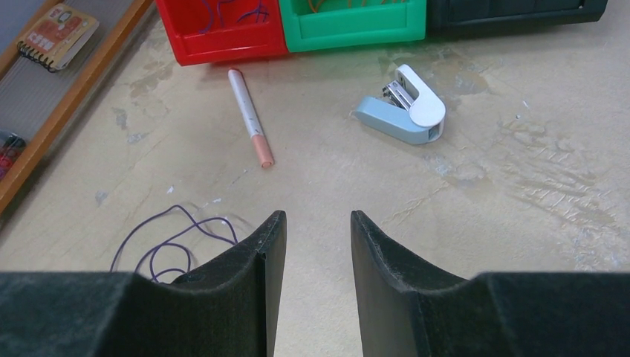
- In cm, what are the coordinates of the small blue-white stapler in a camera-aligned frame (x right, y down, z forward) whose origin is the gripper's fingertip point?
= (6.8, -6.5, 9.5)
